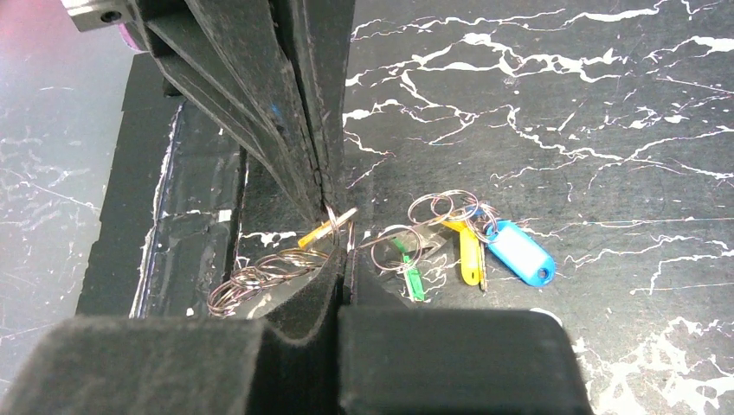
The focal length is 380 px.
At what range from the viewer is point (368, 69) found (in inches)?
12.02

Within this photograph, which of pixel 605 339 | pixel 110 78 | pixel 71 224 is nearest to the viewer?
pixel 605 339

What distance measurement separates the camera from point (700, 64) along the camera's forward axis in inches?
10.06

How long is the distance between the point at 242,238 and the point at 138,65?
0.219 metres

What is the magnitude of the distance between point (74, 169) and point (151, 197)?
9.3 cm

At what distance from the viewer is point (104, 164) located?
32.5cm

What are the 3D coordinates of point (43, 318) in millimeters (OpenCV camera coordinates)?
(-251, 83, 288)

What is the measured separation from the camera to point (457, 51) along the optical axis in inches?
11.61

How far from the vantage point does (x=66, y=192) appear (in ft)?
1.062

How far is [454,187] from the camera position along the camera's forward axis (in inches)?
10.25

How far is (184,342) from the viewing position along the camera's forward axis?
0.105 ft

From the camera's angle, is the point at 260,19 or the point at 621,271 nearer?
the point at 260,19

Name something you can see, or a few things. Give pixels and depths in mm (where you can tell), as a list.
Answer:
- thin keyring (333,223)
- keys (466,251): 233 mm
- blue tag (519,251): 225 mm

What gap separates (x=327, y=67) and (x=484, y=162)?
186 millimetres

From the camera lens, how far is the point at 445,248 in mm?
248

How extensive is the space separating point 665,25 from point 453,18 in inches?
5.98

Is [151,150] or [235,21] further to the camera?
[151,150]

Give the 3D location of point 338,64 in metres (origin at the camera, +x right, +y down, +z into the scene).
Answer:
(-0.008, -0.040, 0.102)
